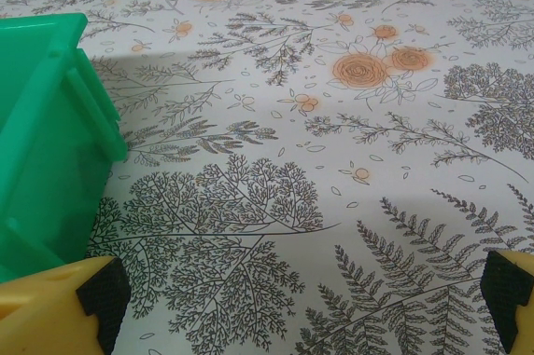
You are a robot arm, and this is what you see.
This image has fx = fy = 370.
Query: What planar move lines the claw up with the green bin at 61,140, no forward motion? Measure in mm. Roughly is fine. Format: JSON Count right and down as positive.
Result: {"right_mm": -107, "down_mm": -1}
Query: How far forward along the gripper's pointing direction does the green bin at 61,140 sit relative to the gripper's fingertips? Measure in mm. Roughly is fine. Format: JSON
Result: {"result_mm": 75}
